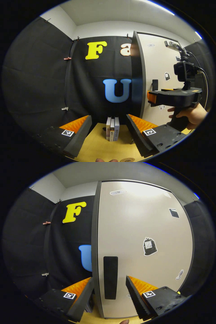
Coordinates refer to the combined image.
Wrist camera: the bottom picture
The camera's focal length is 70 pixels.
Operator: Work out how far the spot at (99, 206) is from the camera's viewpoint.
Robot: 7.1 in.
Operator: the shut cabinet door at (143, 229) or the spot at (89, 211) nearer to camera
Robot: The shut cabinet door at (143, 229).
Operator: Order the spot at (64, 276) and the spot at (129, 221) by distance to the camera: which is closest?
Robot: The spot at (129, 221).
